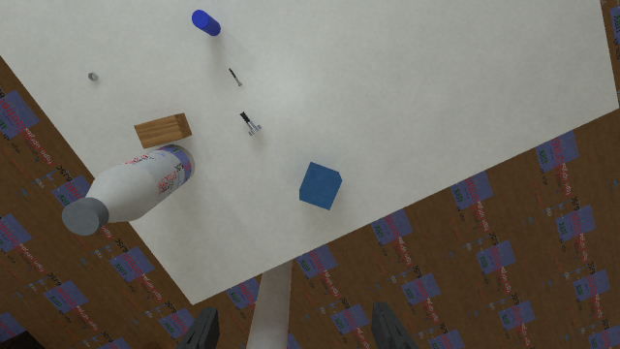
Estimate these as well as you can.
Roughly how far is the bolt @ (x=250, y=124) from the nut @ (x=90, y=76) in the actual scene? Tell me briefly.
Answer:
Straight-line distance, the bolt @ (x=250, y=124) to the nut @ (x=90, y=76): 8.5 inches.
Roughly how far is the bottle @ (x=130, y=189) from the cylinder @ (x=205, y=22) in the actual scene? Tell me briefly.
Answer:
Straight-line distance, the bottle @ (x=130, y=189) to the cylinder @ (x=205, y=22): 7.8 inches.
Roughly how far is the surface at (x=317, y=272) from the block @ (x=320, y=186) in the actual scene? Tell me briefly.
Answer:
Straight-line distance, the surface at (x=317, y=272) to the block @ (x=320, y=186): 42.4 inches.
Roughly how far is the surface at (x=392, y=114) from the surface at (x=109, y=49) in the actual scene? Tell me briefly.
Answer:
Straight-line distance, the surface at (x=392, y=114) to the surface at (x=109, y=49): 15.2 inches.
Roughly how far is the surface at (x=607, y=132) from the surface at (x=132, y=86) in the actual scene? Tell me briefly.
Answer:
Straight-line distance, the surface at (x=607, y=132) to the surface at (x=132, y=86): 67.0 inches.
